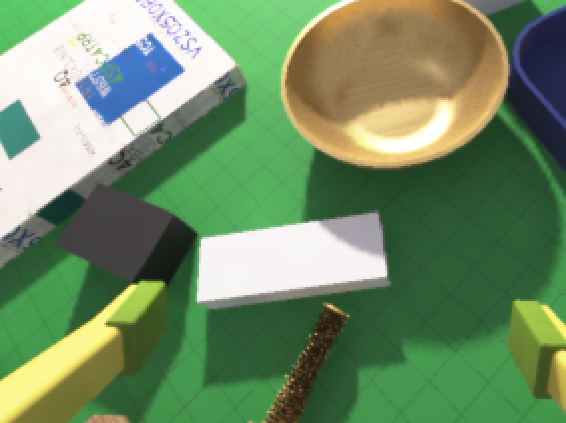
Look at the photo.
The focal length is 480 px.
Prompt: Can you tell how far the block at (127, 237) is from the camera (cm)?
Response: 29.2 cm

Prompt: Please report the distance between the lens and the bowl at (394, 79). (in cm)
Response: 31.7 cm

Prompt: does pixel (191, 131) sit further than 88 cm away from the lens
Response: no

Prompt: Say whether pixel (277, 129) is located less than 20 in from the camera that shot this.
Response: yes

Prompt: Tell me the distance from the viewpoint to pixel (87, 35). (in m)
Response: 0.394 m

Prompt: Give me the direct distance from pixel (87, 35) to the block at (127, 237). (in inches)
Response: 8.0 in

